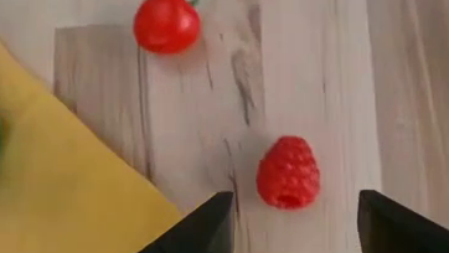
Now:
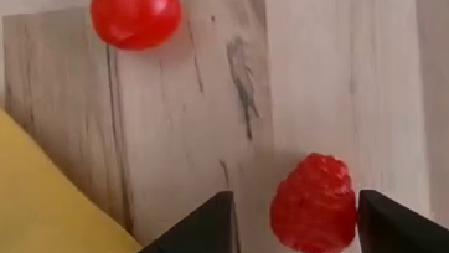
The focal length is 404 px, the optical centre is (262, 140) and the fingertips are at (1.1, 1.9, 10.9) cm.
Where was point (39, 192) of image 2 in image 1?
[88, 157]
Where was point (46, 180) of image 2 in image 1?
[93, 152]
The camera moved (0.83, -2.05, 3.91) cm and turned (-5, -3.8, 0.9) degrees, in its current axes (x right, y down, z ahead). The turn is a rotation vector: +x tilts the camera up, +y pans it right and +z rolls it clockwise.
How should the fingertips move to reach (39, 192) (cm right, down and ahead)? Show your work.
Same point in image 1: (88, 157)
Lens distortion: small
With the camera's turn undone = (88, 157) rotated by (5, 3.8, -0.9) degrees = (119, 124)
Shift in x = 119 - 39 = 80 px
Pixels from centre = 119 - 262 = -143 px
Depth = (focal length · move right - pixels from centre · move ahead) / shift = (404 · 0.83 - (-143) · 3.91) / 80 = (335.32 - (-559.13)) / 80 = 894.45 / 80 = 11.2 cm
Right of the camera = (x - centre x) · depth / focal length = (39 - 262) · 11.2 / 404 = -6.2 cm
Down from the camera = (y - centre y) · depth / focal length = (192 - 140) · 11.2 / 404 = 1.4 cm
From the fingertips = (right, down, depth) - fingertips = (-6.2, 1.4, 11.2) - (1.1, 1.9, 10.9) = (-7.3, -0.5, 0.3) cm
If I closed now, would that point be between the fingertips? no
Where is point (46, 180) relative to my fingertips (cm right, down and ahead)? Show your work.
Same point in image 1: (93, 152)
Lens distortion: small
With the camera's turn undone = (93, 152) rotated by (5, 3.8, -0.9) degrees = (123, 119)
Shift in x = 123 - 46 = 77 px
Pixels from centre = 123 - 262 = -139 px
Depth = (focal length · move right - pixels from centre · move ahead) / shift = (404 · 0.83 - (-139) · 3.91) / 77 = (335.32 - (-543.49)) / 77 = 878.81 / 77 = 11.4 cm
Right of the camera = (x - centre x) · depth / focal length = (46 - 262) · 11.4 / 404 = -6.1 cm
Down from the camera = (y - centre y) · depth / focal length = (180 - 140) · 11.4 / 404 = 1.1 cm
From the fingertips = (right, down, depth) - fingertips = (-6.1, 1.1, 11.4) - (1.1, 1.9, 10.9) = (-7.2, -0.8, 0.5) cm
If I closed now, would that point be between the fingertips? no
